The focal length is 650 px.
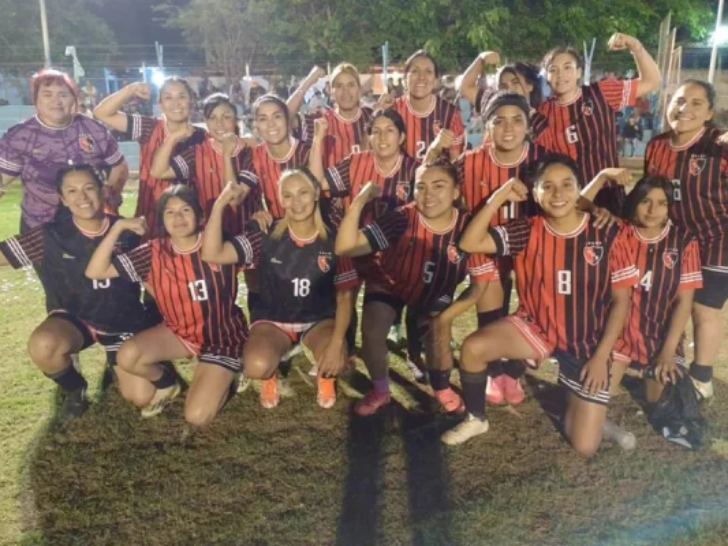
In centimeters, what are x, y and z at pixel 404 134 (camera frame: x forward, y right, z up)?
(435, 27, 93)

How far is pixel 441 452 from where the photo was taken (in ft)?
11.0

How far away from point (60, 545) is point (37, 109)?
272 centimetres

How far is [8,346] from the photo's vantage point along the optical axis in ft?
16.3

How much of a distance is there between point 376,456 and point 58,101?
9.66ft

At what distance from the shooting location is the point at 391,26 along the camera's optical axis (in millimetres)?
20146

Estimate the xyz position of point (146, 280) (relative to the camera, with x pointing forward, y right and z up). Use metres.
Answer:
(3.80, -1.26, -0.04)

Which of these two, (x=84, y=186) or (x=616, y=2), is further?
(x=616, y=2)

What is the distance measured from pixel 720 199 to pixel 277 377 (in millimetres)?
2849

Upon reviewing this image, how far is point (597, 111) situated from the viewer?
407 cm

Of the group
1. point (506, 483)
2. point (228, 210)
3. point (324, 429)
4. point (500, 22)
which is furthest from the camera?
point (500, 22)

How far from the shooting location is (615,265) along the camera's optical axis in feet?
10.9

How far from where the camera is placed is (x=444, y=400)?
3.80 meters

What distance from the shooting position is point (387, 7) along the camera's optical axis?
19.8 meters

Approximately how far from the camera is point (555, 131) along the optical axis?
4169mm

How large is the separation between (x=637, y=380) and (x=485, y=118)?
6.30 ft

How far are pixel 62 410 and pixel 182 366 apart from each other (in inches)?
34.7

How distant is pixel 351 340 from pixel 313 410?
19.5 inches

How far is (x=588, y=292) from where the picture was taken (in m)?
3.34

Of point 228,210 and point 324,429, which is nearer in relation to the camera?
point 324,429

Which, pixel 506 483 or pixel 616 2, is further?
pixel 616 2

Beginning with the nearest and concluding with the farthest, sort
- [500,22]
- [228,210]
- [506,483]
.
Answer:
[506,483] → [228,210] → [500,22]

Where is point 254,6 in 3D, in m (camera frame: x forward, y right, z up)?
(22.44, -3.75, 9.17)
